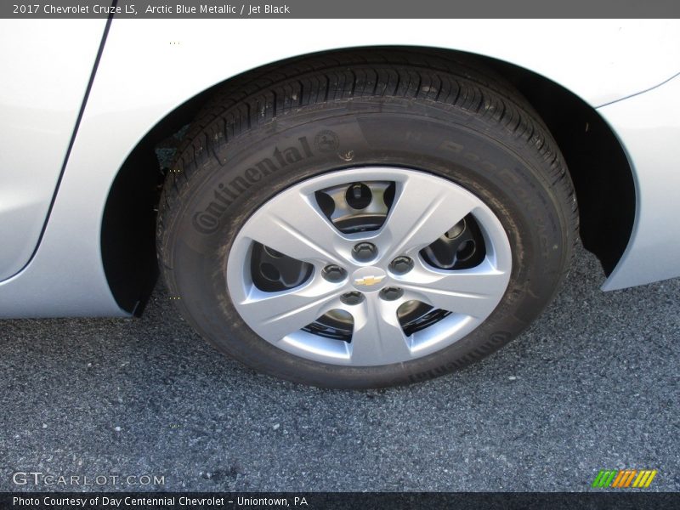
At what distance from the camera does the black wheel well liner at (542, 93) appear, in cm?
Approximately 149.1 cm.
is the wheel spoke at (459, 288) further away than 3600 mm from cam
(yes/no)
No.
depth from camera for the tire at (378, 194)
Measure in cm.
Approximately 146.4 cm.
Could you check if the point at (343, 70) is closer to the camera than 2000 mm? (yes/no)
Yes.
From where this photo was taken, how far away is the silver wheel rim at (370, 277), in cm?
Approximately 148.9 cm.
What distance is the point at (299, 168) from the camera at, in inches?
Approximately 53.4 in.
